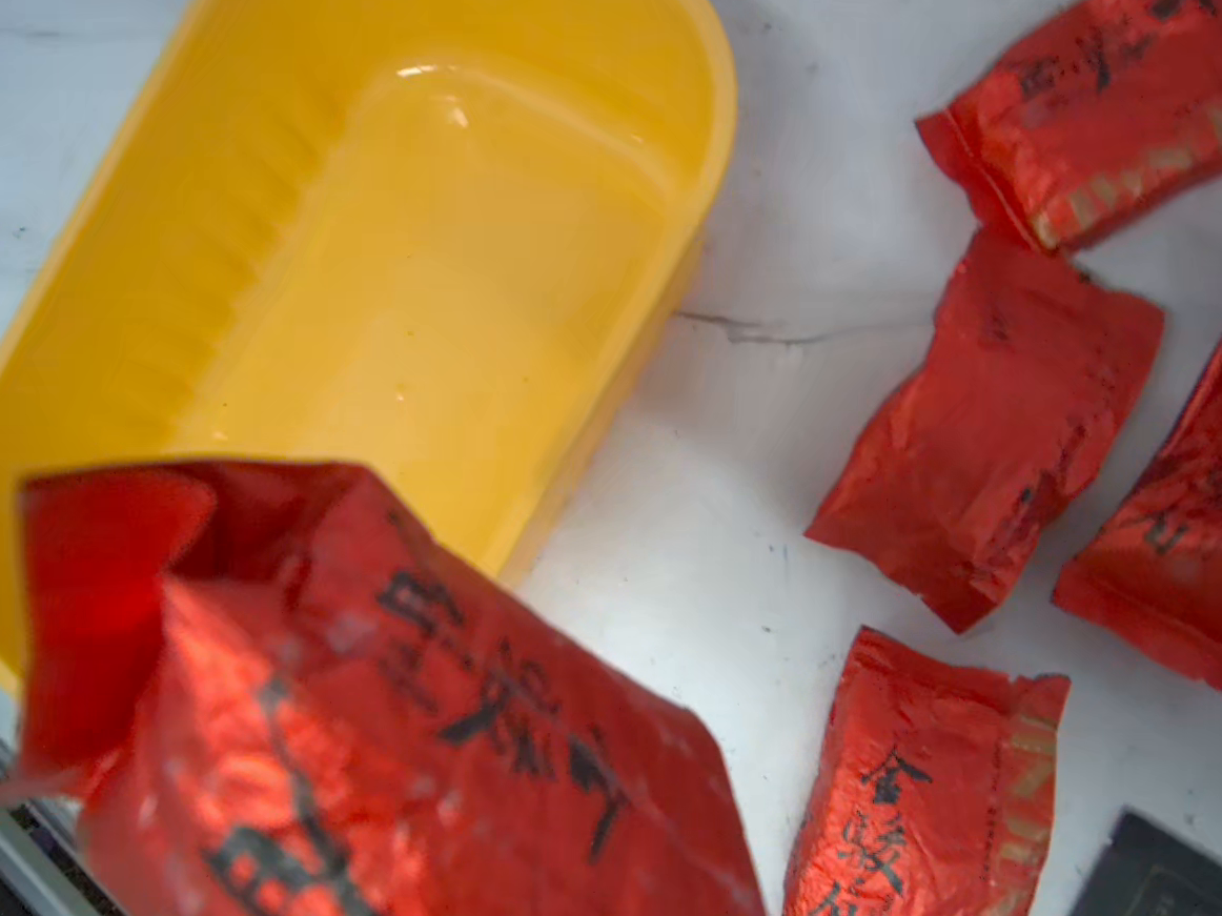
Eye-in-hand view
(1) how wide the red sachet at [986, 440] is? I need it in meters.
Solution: around 0.054 m
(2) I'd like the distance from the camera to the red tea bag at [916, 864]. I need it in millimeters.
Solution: around 181 mm
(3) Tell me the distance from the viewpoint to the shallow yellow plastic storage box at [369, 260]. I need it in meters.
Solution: around 0.256 m
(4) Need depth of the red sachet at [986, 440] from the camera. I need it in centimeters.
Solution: around 18.4 cm
